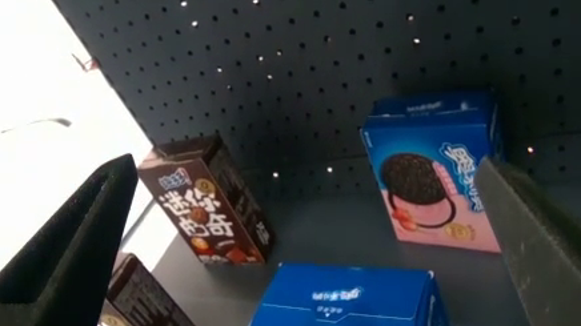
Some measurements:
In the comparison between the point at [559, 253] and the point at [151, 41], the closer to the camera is the point at [559, 253].
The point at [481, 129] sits 30.9 cm from the camera.
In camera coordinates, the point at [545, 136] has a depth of 39.8 cm.
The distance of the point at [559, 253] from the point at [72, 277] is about 10.0 cm.
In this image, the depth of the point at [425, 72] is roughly 39.5 cm.
